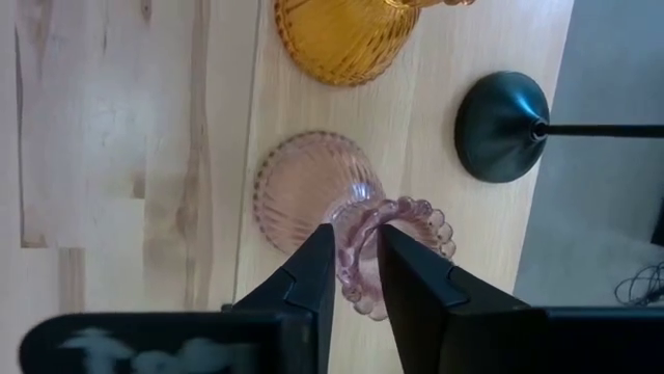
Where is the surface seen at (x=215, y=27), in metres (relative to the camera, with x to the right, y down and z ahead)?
(-0.097, -0.136, 0.286)

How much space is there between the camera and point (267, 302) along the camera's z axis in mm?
61

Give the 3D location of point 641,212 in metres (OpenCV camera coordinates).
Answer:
(1.715, 0.140, 1.839)

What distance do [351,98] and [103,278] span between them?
26.8 centimetres

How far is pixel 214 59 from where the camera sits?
29.0 centimetres

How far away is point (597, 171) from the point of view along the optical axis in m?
1.683

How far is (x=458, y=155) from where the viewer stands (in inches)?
8.22

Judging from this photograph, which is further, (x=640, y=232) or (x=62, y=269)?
(x=640, y=232)

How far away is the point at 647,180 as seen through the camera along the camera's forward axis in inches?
71.23

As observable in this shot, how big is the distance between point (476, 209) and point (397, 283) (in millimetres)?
157

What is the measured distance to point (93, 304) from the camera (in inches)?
11.49

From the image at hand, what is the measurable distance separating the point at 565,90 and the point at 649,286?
137.2cm

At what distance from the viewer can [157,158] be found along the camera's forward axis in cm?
28.9

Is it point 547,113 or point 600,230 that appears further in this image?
point 600,230

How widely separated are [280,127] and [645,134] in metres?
0.163

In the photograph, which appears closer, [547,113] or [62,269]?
[547,113]

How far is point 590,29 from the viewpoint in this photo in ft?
4.972
